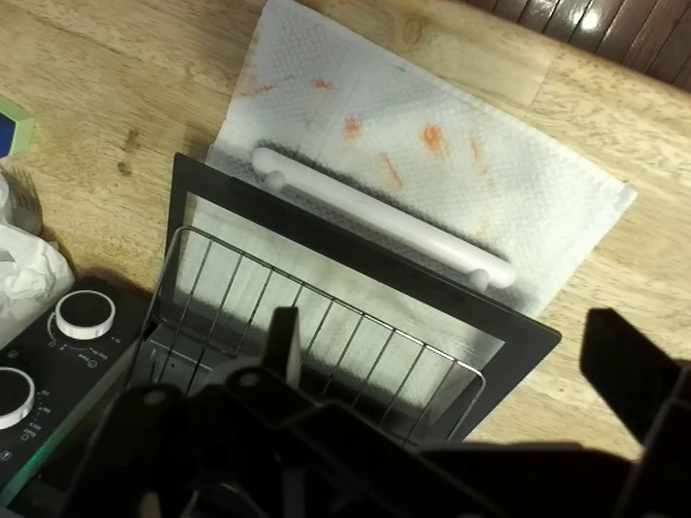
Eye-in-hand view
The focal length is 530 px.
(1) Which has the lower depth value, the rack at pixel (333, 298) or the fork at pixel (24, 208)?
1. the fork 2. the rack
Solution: 2.
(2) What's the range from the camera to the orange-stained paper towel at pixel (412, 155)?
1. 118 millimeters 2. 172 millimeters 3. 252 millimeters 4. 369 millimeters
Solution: 4.
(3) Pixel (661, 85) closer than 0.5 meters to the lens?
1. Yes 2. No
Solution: 1.
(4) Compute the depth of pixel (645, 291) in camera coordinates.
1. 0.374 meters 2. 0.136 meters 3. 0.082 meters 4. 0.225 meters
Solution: 1.
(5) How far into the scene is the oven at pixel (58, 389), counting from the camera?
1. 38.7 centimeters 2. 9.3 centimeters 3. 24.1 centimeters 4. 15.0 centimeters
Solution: 1.
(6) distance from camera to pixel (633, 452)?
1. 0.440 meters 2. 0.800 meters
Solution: 1.
